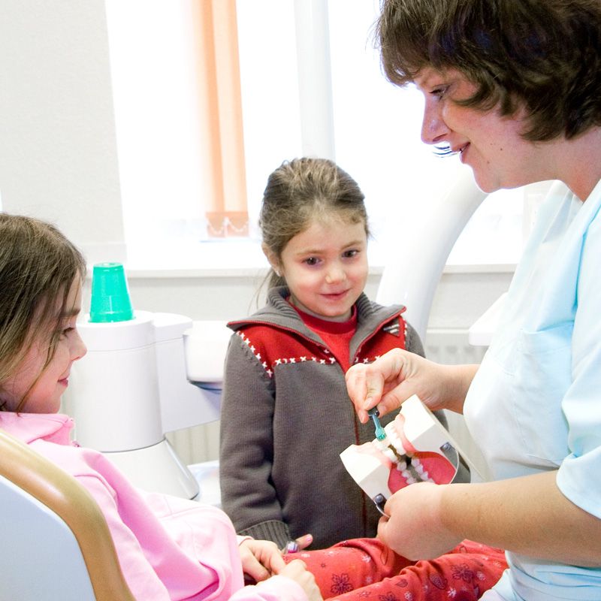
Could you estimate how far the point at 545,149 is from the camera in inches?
32.7

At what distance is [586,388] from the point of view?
28.2 inches

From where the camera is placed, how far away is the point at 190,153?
7.98 ft

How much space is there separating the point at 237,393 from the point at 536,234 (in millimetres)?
568

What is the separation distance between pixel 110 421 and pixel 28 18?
141 cm

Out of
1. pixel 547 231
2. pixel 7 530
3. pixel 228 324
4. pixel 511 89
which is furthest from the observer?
pixel 228 324

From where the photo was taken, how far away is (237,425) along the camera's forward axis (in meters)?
1.32

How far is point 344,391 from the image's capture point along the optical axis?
1354mm

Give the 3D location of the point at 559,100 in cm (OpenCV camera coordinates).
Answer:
(25, -19, 78)

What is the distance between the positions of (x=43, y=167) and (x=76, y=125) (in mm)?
158

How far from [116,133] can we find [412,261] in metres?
1.22

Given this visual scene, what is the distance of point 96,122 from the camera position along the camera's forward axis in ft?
7.52

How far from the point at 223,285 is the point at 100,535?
1.66m

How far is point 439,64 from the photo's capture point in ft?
2.68

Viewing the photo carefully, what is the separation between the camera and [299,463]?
1.33m

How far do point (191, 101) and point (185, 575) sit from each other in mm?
1781

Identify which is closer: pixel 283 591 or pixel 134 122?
pixel 283 591

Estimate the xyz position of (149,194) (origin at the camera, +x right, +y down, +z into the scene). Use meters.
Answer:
(-0.48, -0.34, 2.55)

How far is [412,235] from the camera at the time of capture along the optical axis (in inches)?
54.6

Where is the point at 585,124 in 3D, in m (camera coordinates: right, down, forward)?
(0.28, -0.18, 0.80)

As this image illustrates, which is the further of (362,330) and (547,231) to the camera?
(362,330)

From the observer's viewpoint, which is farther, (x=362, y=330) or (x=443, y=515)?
(x=362, y=330)

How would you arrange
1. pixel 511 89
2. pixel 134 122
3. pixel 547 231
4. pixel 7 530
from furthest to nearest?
pixel 134 122 → pixel 547 231 → pixel 511 89 → pixel 7 530
